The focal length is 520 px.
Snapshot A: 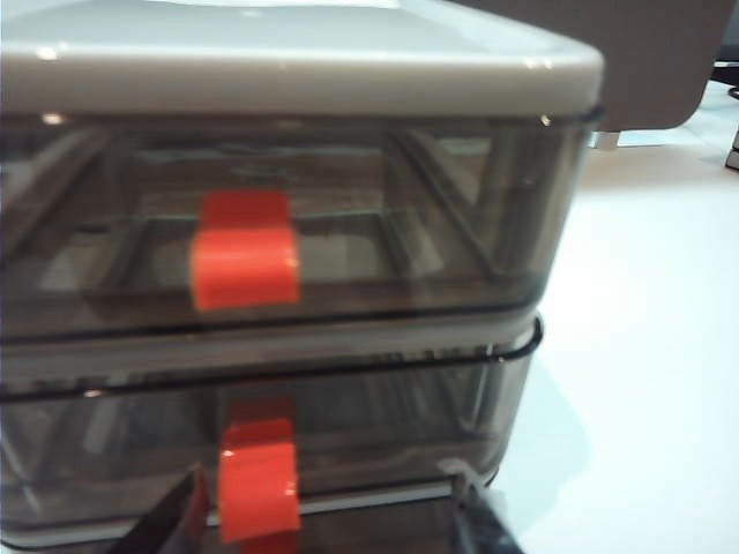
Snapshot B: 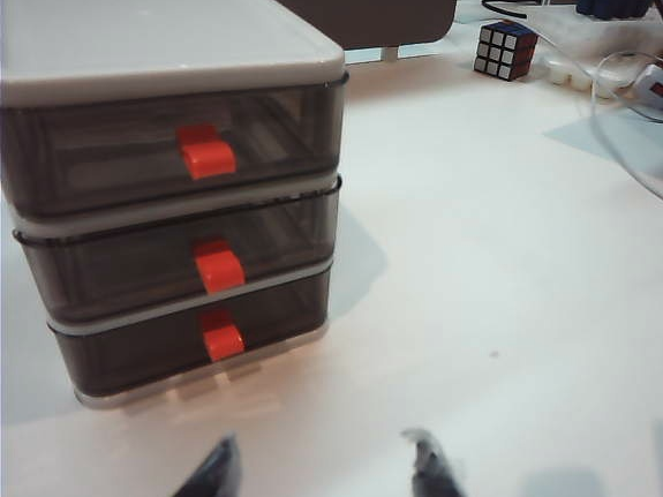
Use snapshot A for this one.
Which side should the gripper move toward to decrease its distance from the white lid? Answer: left
